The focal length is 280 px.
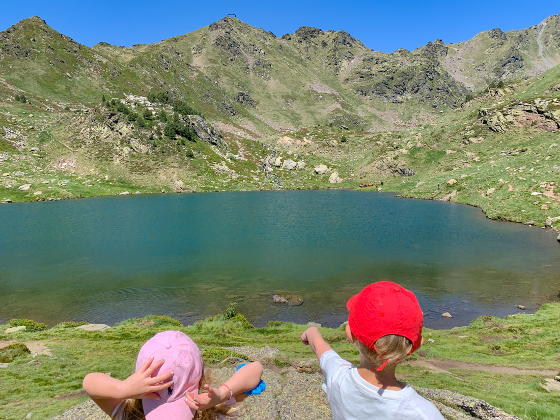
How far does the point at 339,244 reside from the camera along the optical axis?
37.9 m

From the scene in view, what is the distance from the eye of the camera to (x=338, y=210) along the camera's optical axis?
62969 mm

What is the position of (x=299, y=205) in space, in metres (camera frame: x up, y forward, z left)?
(1.01, 70.25, -4.73)

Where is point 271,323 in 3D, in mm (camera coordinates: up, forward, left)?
(-7724, 19297, 606)

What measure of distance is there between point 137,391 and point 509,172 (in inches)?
3219

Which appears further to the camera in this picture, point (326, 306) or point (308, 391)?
point (326, 306)

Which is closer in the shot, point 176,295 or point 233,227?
point 176,295

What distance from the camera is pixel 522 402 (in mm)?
8883

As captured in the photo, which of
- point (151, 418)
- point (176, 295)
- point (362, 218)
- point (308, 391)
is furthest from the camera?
point (362, 218)

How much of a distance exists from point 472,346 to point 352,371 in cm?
1631

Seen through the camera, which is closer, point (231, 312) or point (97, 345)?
point (97, 345)

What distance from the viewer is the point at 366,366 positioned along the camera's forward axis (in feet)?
10.5

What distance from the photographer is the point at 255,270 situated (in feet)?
96.8

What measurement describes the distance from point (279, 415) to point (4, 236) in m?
50.1

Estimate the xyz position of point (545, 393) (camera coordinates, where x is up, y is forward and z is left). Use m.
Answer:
(-6.28, 9.70, -9.08)

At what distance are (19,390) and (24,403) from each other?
1.10 meters

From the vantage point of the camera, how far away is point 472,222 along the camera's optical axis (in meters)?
48.9

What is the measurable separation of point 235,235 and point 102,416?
34784 mm

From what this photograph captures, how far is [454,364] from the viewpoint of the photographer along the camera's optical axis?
13.2m

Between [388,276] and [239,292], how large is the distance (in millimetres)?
14452

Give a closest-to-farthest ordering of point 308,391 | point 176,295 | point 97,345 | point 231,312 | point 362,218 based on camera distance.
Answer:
point 308,391 → point 97,345 → point 231,312 → point 176,295 → point 362,218

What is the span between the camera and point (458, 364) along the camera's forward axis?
13148 mm

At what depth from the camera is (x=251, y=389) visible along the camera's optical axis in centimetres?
359
